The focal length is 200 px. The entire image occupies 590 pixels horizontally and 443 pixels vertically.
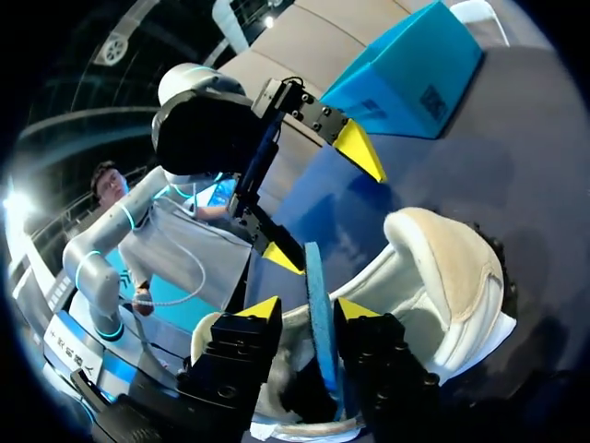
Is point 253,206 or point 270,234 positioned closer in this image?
point 270,234

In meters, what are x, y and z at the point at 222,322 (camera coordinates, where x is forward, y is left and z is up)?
(0.078, 0.041, -0.045)

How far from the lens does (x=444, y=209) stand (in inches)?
6.69

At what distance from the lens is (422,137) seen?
0.245 metres

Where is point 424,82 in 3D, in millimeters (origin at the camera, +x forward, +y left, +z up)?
(174, -159, 197)

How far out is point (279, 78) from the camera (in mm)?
1537

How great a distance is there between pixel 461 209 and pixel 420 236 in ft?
0.496

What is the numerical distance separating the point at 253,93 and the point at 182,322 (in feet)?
8.461

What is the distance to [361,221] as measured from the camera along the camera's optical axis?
0.294 metres

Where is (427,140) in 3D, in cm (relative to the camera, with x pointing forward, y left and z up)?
(23.4, -18.1, 13.1)

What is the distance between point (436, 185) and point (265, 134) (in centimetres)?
19.6

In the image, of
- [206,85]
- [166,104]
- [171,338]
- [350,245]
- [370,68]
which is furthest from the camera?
[171,338]

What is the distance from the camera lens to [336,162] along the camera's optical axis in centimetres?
52.2

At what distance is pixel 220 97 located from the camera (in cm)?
11.3

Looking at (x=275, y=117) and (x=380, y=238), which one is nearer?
(x=275, y=117)

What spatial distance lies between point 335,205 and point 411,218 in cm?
34.1

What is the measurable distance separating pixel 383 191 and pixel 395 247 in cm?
21.2

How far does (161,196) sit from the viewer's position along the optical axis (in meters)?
0.498

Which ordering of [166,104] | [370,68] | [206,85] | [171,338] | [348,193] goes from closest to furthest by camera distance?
[166,104], [206,85], [370,68], [348,193], [171,338]

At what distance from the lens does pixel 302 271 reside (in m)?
0.147

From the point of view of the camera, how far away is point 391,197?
0.259 meters

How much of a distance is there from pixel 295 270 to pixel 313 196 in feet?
1.357

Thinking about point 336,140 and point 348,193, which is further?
point 348,193
